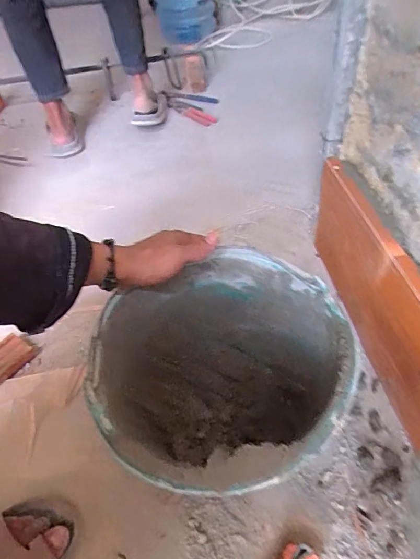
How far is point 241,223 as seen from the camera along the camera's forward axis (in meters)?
0.776

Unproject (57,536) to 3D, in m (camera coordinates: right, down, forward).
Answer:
(-0.167, 0.283, 0.412)

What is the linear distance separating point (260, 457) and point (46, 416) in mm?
368

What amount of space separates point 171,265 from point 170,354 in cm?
15.3

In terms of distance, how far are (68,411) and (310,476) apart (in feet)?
1.109

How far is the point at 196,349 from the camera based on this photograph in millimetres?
516

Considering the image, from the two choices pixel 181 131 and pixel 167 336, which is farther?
pixel 181 131

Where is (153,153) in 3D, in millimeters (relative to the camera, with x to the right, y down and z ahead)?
(-151, -338, 1007)

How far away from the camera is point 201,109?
1223 millimetres

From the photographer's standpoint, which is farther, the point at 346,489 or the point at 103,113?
the point at 103,113

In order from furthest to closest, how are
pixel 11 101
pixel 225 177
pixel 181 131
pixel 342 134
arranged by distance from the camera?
pixel 11 101 > pixel 181 131 > pixel 225 177 > pixel 342 134

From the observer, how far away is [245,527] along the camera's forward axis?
0.414 meters

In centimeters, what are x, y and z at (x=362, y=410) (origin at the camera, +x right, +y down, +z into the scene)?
(20.0, 17.3, 49.4)

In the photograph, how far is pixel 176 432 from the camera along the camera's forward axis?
1.400ft

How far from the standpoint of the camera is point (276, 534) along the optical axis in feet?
1.339

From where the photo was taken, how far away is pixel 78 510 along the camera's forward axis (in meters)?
0.442

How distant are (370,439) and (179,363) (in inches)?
10.29

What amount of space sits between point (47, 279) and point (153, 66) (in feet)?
3.946

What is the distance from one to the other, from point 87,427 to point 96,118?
104.3cm

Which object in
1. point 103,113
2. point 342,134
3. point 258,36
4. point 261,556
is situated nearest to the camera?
point 261,556

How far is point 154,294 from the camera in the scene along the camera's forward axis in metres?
0.482

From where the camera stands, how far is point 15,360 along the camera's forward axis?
0.588 meters
